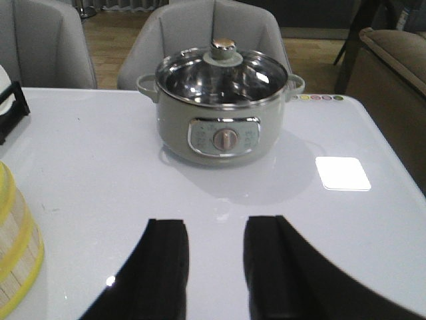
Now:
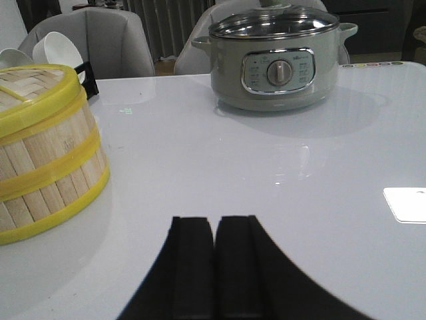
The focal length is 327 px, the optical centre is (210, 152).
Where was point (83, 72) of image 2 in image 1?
[11, 95]
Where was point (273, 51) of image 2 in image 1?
[221, 119]
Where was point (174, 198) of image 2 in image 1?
hidden
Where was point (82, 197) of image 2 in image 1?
[14, 300]
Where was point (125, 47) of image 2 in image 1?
[61, 48]
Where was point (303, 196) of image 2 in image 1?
[239, 296]
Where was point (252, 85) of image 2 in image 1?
[198, 146]
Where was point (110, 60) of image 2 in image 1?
[43, 58]
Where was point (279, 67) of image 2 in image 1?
[225, 135]
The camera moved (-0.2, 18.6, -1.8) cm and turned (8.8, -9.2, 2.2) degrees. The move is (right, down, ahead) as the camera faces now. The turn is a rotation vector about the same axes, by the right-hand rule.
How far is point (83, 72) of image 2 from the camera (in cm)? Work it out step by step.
Match in image 1: (11, 95)
Lens distortion: small
Corrected for the turn = (11, 95) rotated by (-8.8, 9.2, -2.2) degrees = (78, 154)
Shift in y = 154 - 72 = 82 px
Pixels from centre = 154 - 152 = 2 px
Depth = (focal length × move down - pixels from centre × move ahead) / shift = (327 × 18.6 - 2 × (-1.8)) / 82 = (6082.2 - (-3.6)) / 82 = 6085.8 / 82 = 74.2 cm
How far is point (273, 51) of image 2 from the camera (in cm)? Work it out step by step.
Match in image 1: (221, 119)
Lens distortion: small
Corrected for the turn = (221, 119) rotated by (-8.8, 9.2, -2.2) degrees = (274, 168)
Shift in y = 168 - 51 = 117 px
Pixels from centre = 168 - 152 = 16 px
Depth = (focal length × move down - pixels from centre × move ahead) / shift = (327 × 18.6 - 16 × (-1.8)) / 117 = (6082.2 - (-28.8)) / 117 = 6111 / 117 = 52.2 cm
